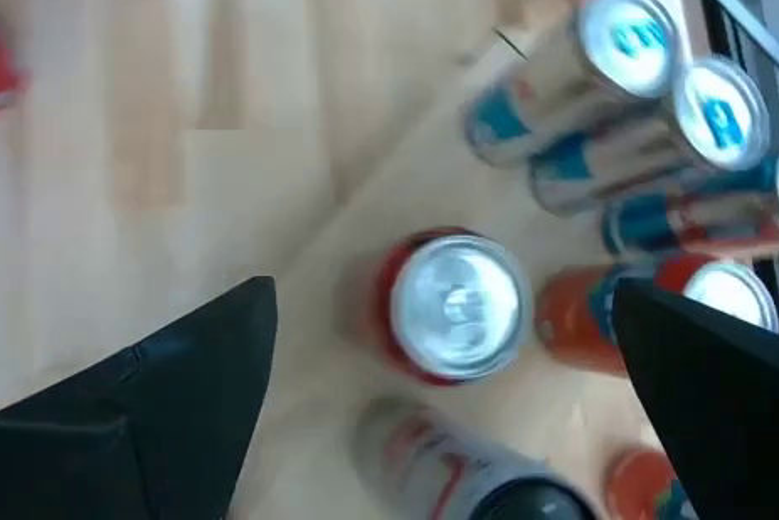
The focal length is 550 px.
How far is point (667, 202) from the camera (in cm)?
31.5
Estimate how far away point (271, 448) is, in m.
0.295
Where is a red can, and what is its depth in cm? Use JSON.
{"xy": [453, 305], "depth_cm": 20.8}
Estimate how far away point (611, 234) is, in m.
0.363
